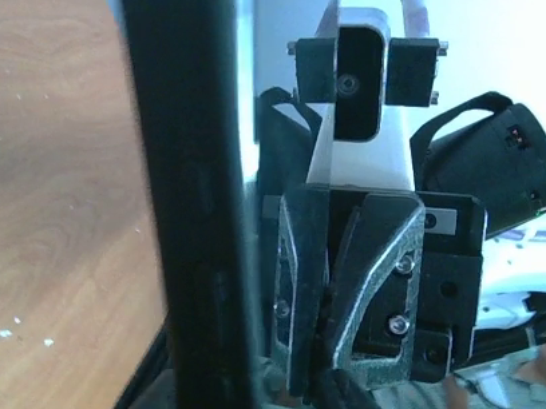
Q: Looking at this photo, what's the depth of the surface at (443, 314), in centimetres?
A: Looks like 19.9 centimetres.
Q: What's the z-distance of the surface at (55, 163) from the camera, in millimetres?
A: It's roughly 455 millimetres from the lens.
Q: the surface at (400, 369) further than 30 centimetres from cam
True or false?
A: false
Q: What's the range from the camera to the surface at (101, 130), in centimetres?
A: It's roughly 55.9 centimetres from the lens.
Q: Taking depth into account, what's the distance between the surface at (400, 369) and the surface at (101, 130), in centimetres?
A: approx 46.5 centimetres
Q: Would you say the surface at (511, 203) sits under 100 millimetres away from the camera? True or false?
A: false
